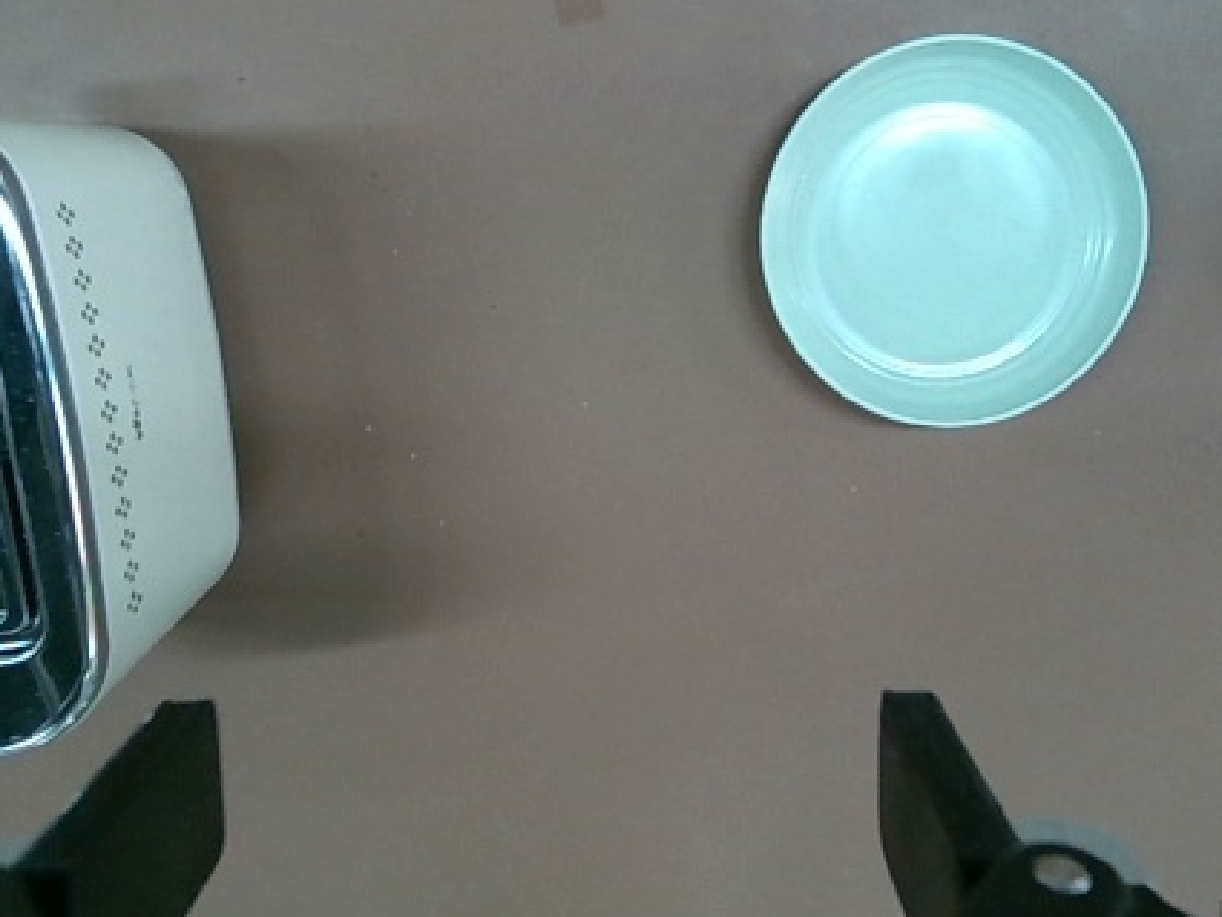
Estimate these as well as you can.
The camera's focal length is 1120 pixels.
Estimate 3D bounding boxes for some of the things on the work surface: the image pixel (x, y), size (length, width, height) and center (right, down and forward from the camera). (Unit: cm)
- mint green plate: [956, 228], [19.4, 19.3, 1.7], [17.5, -11.5, 56.3] cm

